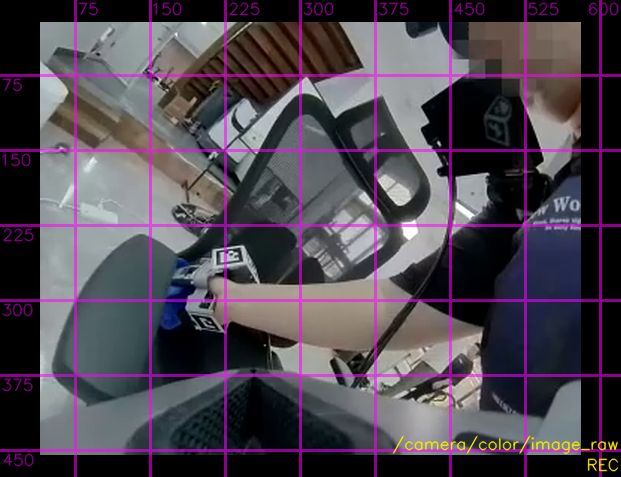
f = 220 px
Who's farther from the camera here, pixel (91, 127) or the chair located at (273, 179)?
pixel (91, 127)
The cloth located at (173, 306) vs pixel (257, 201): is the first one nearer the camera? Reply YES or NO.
YES.
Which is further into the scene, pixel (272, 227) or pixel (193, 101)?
pixel (193, 101)
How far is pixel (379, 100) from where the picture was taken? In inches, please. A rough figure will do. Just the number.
21
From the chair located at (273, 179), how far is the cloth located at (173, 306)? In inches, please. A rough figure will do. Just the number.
13
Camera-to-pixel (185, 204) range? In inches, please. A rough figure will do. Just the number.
71
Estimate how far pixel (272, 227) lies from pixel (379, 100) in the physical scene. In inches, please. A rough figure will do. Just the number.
16
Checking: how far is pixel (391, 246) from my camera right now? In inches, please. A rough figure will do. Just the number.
28
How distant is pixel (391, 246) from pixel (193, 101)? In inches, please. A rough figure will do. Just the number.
148
